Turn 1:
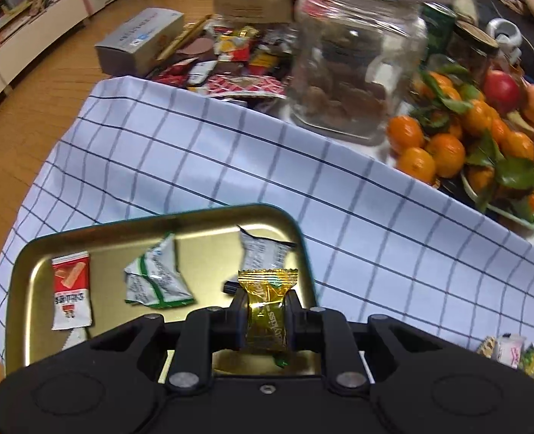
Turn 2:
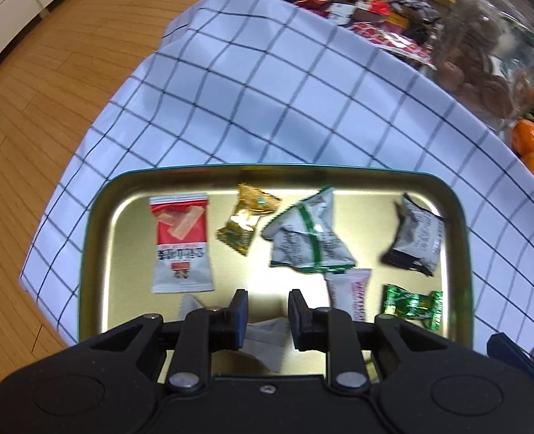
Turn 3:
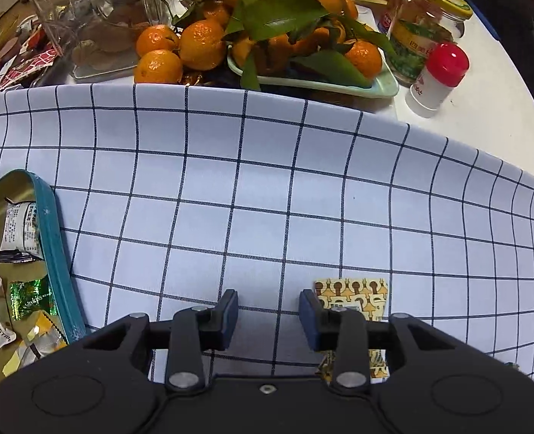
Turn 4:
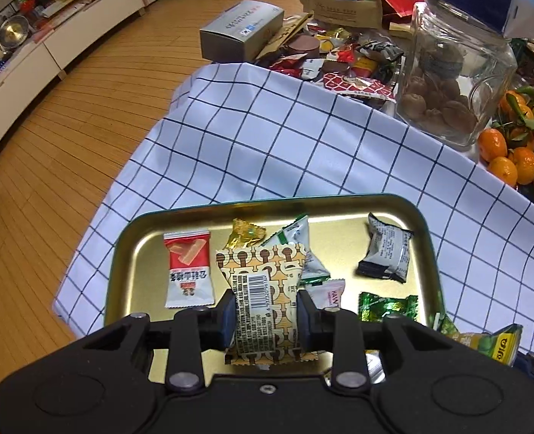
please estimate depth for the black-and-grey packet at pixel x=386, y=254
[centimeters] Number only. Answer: 23.7
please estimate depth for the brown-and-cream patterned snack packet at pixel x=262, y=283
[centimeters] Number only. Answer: 14.9
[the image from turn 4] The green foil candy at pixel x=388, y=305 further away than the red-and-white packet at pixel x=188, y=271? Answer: no
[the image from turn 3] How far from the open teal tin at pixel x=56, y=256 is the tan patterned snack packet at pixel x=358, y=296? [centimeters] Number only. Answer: 22.0
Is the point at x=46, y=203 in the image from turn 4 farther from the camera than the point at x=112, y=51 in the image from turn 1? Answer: yes
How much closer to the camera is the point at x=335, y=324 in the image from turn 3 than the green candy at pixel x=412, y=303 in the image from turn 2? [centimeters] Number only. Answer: 10.6
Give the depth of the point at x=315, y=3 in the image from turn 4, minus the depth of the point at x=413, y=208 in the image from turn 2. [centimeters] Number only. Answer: 20.2
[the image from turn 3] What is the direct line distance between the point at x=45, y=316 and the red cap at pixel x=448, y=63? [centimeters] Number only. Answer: 41.0
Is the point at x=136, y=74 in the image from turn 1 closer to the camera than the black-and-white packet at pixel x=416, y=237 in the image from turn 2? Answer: no
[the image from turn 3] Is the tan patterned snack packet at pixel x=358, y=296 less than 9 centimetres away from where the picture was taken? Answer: no
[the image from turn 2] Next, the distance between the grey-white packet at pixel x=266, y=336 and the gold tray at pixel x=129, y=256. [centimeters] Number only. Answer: 13.2
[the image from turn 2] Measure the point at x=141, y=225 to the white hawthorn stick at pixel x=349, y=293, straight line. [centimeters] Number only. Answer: 17.9
